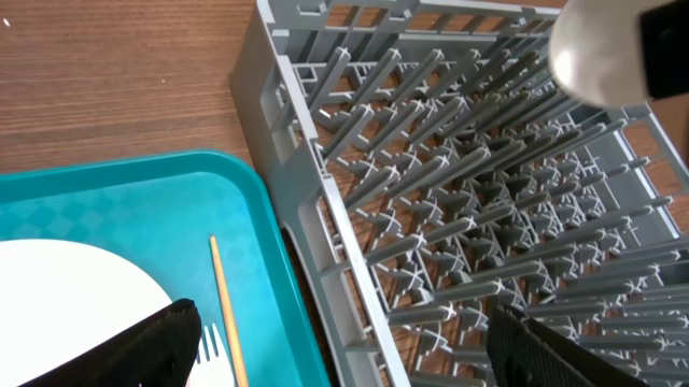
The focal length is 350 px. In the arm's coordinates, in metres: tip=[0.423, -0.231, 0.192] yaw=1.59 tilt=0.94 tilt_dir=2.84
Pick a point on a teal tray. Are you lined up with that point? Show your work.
Teal tray: pixel (142, 208)
Going straight down, the gripper lands at: (239, 337)
Gap right in the image ≈ -0.081 m
Gap up in the image ≈ 0.090 m
Image right, in the arm's axes = (cos(yaw), sin(yaw)) = (cos(1.59), sin(1.59)) = (-0.019, 1.000)
Image up, in the arm's axes = (-sin(yaw), cos(yaw)) = (-1.000, -0.019)
Move = gap right * image right + gap up * image up = -0.081 * (-0.019, 1.000) + 0.090 * (-1.000, -0.019) = (-0.088, -0.083) m
Goal = tip + move = (0.423, -0.231) + (-0.088, -0.083) = (0.335, -0.314) m
Distance to move = sqrt((-0.088)^2 + (-0.083)^2) = 0.121 m
Lined up (within 0.02 m)? 0.121 >= 0.02, so no
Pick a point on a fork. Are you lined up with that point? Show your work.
Fork: pixel (211, 370)
Going straight down, the gripper lands at: (239, 337)
Gap right in the image ≈ -0.016 m
Gap up in the image ≈ -0.021 m
Image right, in the arm's axes = (cos(yaw), sin(yaw)) = (cos(1.59), sin(1.59)) = (-0.019, 1.000)
Image up, in the arm's axes = (-sin(yaw), cos(yaw)) = (-1.000, -0.019)
Move = gap right * image right + gap up * image up = -0.016 * (-0.019, 1.000) + (-0.021) * (-1.000, -0.019) = (0.021, -0.016) m
Goal = tip + move = (0.423, -0.231) + (0.021, -0.016) = (0.444, -0.247) m
Distance to move = sqrt(0.021^2 + (-0.016)^2) = 0.026 m
Lined up (within 0.02 m)? 0.026 >= 0.02, so no
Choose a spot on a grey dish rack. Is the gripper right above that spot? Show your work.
Grey dish rack: pixel (467, 200)
Going straight down, the gripper lands at: (239, 337)
Gap right in the image ≈ 0.209 m
Gap up in the image ≈ 0.134 m
Image right, in the arm's axes = (cos(yaw), sin(yaw)) = (cos(1.59), sin(1.59)) = (-0.019, 1.000)
Image up, in the arm's axes = (-sin(yaw), cos(yaw)) = (-1.000, -0.019)
Move = gap right * image right + gap up * image up = 0.209 * (-0.019, 1.000) + 0.134 * (-1.000, -0.019) = (-0.138, 0.206) m
Goal = tip + move = (0.423, -0.231) + (-0.138, 0.206) = (0.285, -0.025) m
Distance to move = sqrt((-0.138)^2 + 0.206^2) = 0.248 m
Lined up (within 0.02 m)? 0.248 >= 0.02, so no
